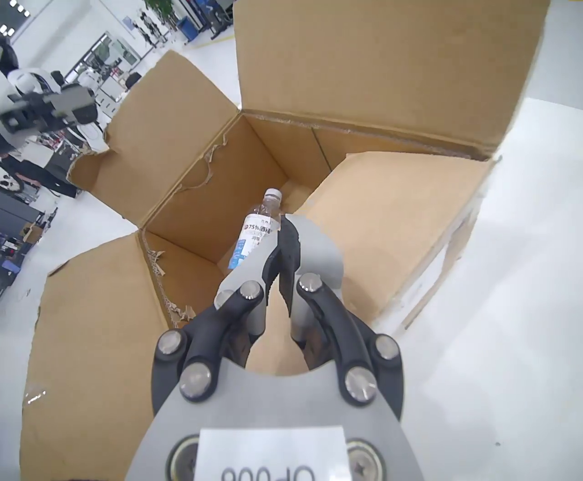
- What's the distance between pixel (348, 84) and the capped bottle @ (257, 227)?
- Measured in 3D, the distance from pixel (348, 84) to the capped bottle @ (257, 227) is 0.214 m.
- What's the distance between pixel (89, 340) and pixel (488, 52)?
- Measured in 3D, the distance from pixel (89, 340) to pixel (488, 52) is 0.350 m.
- What's the distance between pixel (228, 346) and pixel (156, 86)?
- Measured in 3D, the distance from pixel (228, 346) to pixel (156, 86) is 0.320 m.
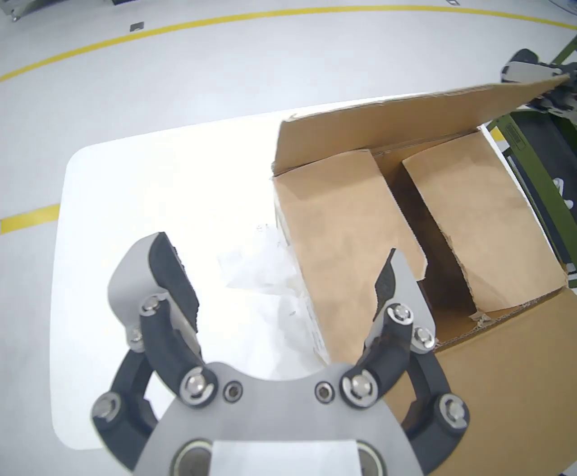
- What's the distance between pixel (168, 118) and the desk @ (135, 180)?
- Measured in 3D, the distance from pixel (168, 118) to the desk @ (135, 180) is 1.121 m.
- What's the distance between pixel (451, 212) and pixel (184, 30)?
- Measured in 3D, the distance from pixel (451, 212) to pixel (184, 30) is 2.286 m.
- What's the distance between pixel (136, 268) and pixel (303, 353)?
- Measured in 3D, the distance from pixel (136, 268) to pixel (303, 353) is 0.331 m.
